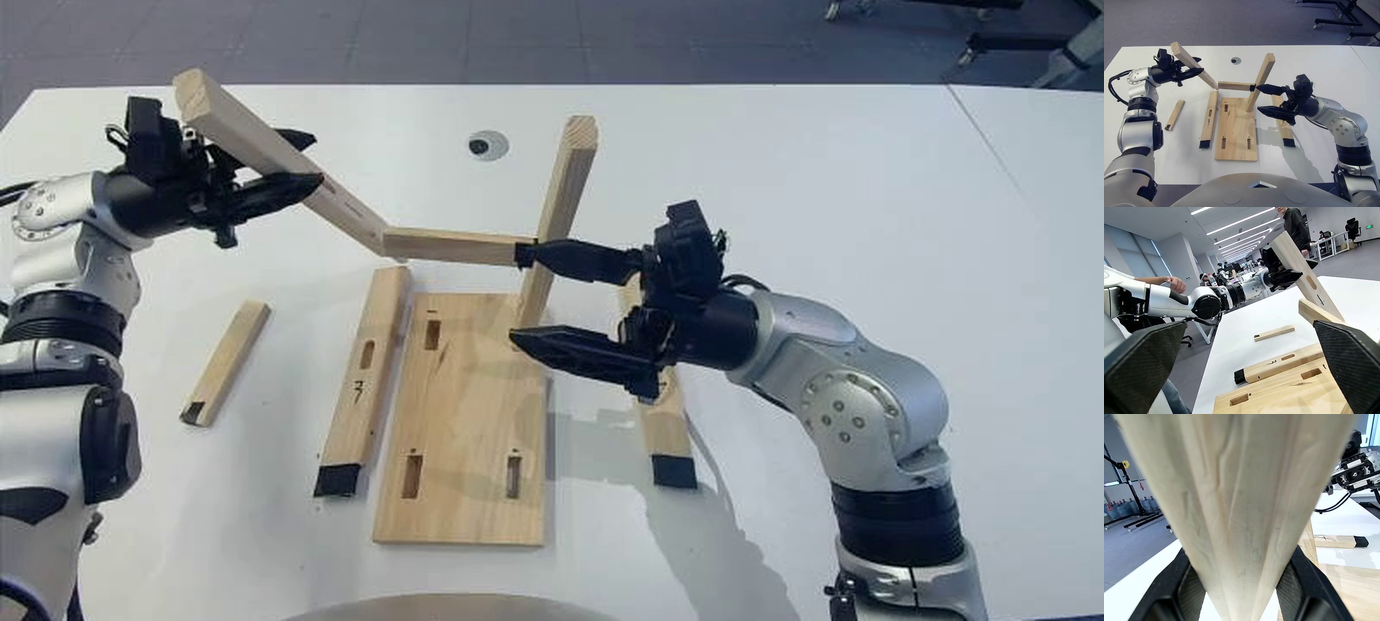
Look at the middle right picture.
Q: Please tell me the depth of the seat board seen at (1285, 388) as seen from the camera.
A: 22.1 cm
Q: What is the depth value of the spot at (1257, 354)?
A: 37.5 cm
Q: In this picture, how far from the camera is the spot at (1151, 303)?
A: 26.4 cm
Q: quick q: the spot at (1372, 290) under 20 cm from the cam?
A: No
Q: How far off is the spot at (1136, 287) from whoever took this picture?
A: 25.1 cm
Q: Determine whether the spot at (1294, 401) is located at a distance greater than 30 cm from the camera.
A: No
